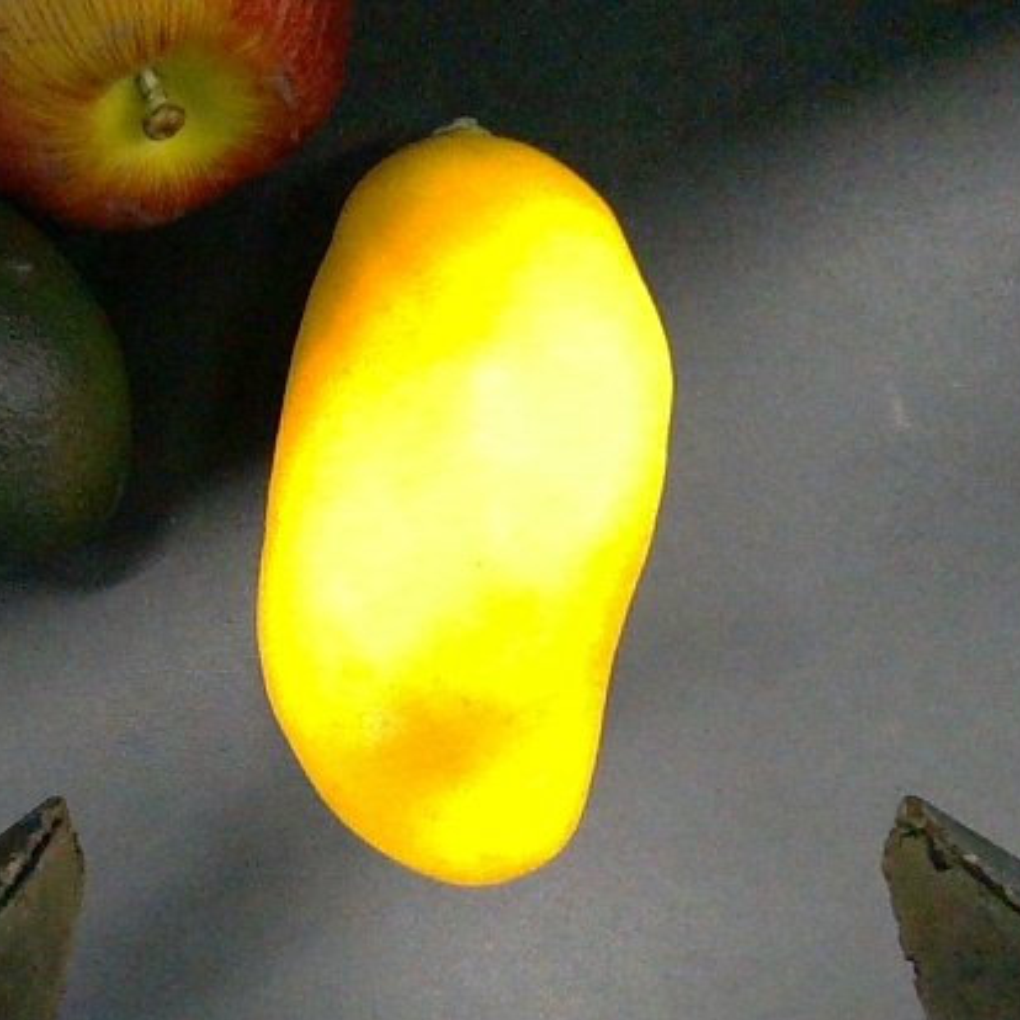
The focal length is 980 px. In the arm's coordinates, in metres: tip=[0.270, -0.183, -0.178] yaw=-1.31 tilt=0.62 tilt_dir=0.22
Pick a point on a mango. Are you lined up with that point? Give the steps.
Mango: at (464, 491)
Going straight down, the gripper lands at: (427, 783)
Offset right in the image ≈ 0.004 m
Offset up in the image ≈ 0.041 m
Image right, in the arm's axes = (cos(yaw), sin(yaw)) = (cos(-1.31), sin(-1.31)) = (0.258, -0.966)
Image up, in the arm's axes = (-sin(yaw), cos(yaw)) = (0.966, 0.258)
Move = offset right * image right + offset up * image up = 0.004 * (0.258, -0.966) + 0.041 * (0.966, 0.258) = (0.041, 0.007) m
New position = tip + move = (0.270, -0.183) + (0.041, 0.007) = (0.311, -0.176) m
Distance to move = sqrt(0.041^2 + 0.007^2) = 0.042 m
Lined up (within 0.02 m)? 0.042 >= 0.02, so no
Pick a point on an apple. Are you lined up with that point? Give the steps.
Apple: at (99, 87)
Going straight down, the gripper lands at: (427, 783)
Offset right in the image ≈ -0.049 m
Offset up in the image ≈ 0.100 m
Image right, in the arm's axes = (cos(yaw), sin(yaw)) = (cos(-1.31), sin(-1.31)) = (0.258, -0.966)
Image up, in the arm's axes = (-sin(yaw), cos(yaw)) = (0.966, 0.258)
Move = offset right * image right + offset up * image up = -0.049 * (0.258, -0.966) + 0.100 * (0.966, 0.258) = (0.084, 0.073) m
New position = tip + move = (0.270, -0.183) + (0.084, 0.073) = (0.354, -0.110) m
Distance to move = sqrt(0.084^2 + 0.073^2) = 0.111 m
Lined up (within 0.02 m)? 0.111 >= 0.02, so no
